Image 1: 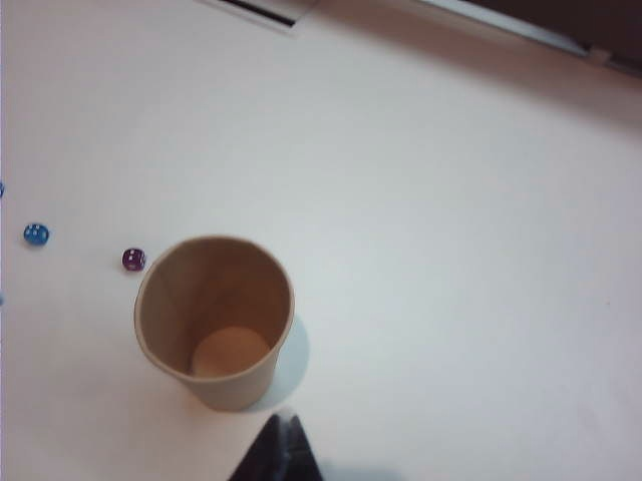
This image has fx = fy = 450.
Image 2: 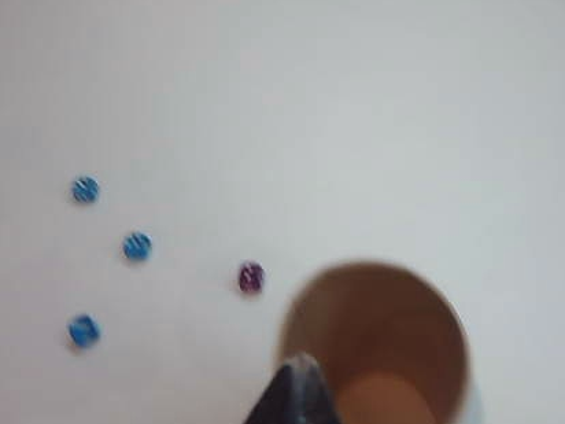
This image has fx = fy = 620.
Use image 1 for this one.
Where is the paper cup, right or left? left
